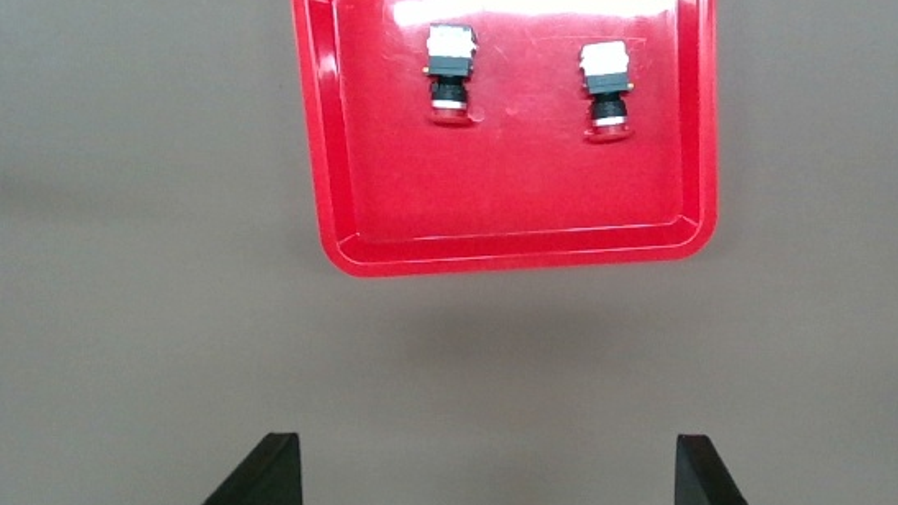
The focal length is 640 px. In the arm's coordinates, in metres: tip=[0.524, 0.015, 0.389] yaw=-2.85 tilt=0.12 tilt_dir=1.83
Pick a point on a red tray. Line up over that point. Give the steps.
Red tray: at (501, 192)
Going straight down, the gripper lands at: (519, 185)
Error right in the picture ≈ -0.016 m
Error up in the picture ≈ -0.006 m
Picture right, in the arm's axes = (cos(yaw), sin(yaw)) = (cos(-2.85), sin(-2.85)) = (-0.958, -0.287)
Picture up, in the arm's axes = (-sin(yaw), cos(yaw)) = (0.287, -0.958)
Move = error right × picture right + error up × picture up = -0.016 × (-0.958, -0.287) + (-0.006) × (0.287, -0.958) = (0.014, 0.010) m
Goal = tip + move = (0.524, 0.015) + (0.014, 0.010) = (0.538, 0.025) m
Length of the move = √(0.014² + 0.010²) = 0.017 m
Lined up to begin with (within 0.02 m)? 0.017 < 0.02, so yes
